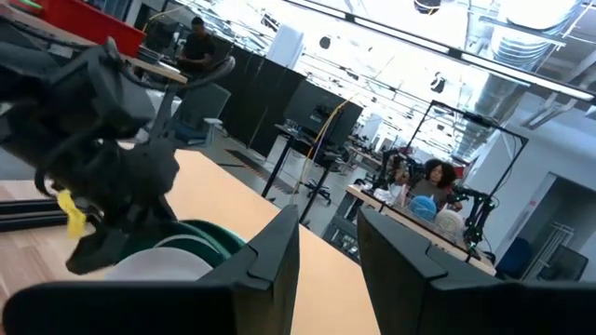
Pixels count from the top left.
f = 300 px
[INFO] camera distance difference point (423,74) vs point (317,152): 8 feet.
[INFO] point (503,52) depth value: 10 feet.
[INFO] point (203,128) depth from viewpoint: 11 feet.
